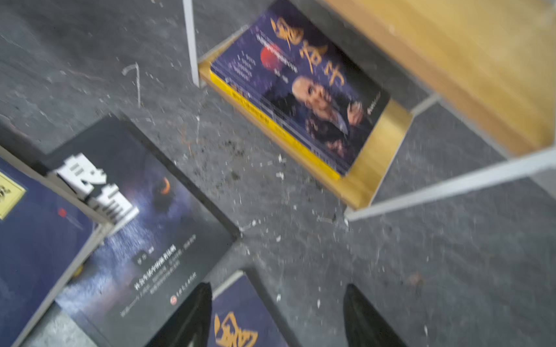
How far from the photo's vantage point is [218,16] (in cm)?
37.8

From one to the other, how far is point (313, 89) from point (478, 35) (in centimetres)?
15.5

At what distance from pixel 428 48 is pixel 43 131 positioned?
0.389m

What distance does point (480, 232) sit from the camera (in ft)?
1.227

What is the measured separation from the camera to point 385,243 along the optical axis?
1.053ft

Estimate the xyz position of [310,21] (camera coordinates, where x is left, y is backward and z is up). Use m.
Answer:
(-0.045, -0.297, 0.195)

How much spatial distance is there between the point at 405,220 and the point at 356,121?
0.578 ft

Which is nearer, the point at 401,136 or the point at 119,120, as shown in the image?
the point at 119,120

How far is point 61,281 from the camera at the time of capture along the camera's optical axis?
0.201 meters

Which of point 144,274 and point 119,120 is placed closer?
point 144,274

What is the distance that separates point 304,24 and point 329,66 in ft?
0.213

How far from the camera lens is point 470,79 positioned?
0.139 m

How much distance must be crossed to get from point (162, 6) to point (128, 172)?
0.903ft

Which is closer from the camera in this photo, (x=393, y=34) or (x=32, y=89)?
(x=393, y=34)

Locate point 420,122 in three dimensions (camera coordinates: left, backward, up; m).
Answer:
(-0.275, -0.418, 0.092)

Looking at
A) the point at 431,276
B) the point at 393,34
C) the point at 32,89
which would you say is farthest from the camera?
the point at 431,276

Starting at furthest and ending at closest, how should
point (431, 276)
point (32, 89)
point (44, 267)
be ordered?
point (431, 276) > point (32, 89) > point (44, 267)

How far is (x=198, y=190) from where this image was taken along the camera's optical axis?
0.277 metres

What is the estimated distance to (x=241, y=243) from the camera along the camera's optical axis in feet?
0.891

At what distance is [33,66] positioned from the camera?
27.4 cm

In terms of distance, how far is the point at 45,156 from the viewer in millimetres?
247

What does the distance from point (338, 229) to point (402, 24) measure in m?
0.236

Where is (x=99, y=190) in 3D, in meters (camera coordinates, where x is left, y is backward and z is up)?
(0.192, -0.237, -0.017)
